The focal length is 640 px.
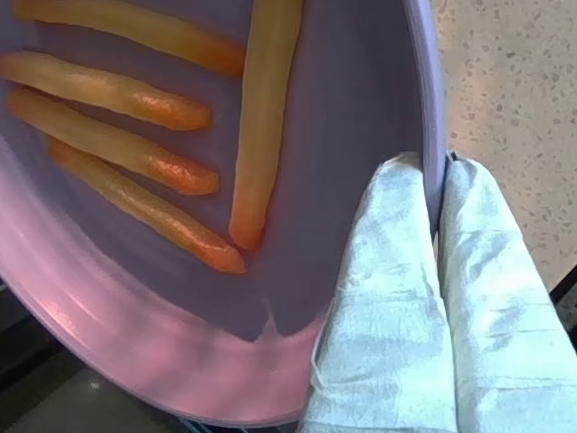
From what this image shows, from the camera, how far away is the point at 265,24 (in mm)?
154

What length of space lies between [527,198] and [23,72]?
23.0cm

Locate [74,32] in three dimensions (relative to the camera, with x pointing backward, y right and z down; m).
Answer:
(-0.212, -0.068, -0.059)

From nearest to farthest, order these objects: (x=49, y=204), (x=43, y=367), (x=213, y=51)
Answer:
(x=213, y=51) → (x=49, y=204) → (x=43, y=367)

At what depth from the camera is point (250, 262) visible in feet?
0.637

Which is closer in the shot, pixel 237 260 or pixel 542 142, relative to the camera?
pixel 237 260

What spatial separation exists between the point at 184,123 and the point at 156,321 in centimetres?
6.6

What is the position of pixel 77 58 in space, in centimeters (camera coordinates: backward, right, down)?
(-21.5, -6.8, -5.1)

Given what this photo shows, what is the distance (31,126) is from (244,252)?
9.3 centimetres

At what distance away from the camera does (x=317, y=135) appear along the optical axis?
161 millimetres

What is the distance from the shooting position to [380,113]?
0.142m

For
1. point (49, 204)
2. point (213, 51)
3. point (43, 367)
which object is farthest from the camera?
point (43, 367)

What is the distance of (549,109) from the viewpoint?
0.291 metres

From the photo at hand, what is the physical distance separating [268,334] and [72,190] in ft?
0.294

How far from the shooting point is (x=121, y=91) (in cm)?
19.4

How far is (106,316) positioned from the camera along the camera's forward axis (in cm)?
21.5

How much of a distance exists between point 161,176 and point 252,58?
0.175 feet

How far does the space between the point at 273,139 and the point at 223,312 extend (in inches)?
2.49

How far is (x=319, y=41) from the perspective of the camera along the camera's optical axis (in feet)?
0.497

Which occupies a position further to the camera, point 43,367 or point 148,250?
point 43,367

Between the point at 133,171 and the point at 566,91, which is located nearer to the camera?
the point at 133,171

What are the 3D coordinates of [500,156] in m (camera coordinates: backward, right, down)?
(-0.309, 0.107, -0.030)

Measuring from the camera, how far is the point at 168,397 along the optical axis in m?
0.193
